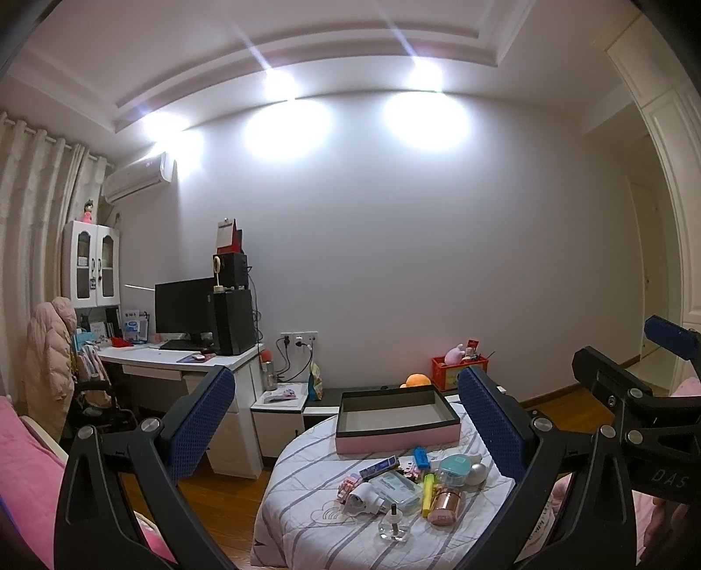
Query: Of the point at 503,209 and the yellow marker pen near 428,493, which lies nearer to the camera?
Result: yellow marker pen near 428,493
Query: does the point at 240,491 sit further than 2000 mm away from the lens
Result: no
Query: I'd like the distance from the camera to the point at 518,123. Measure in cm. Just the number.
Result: 159.0
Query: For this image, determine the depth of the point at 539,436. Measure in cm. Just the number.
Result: 5.7
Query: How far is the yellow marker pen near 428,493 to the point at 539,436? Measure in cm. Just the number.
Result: 40.3
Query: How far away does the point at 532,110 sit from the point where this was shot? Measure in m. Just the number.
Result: 1.571
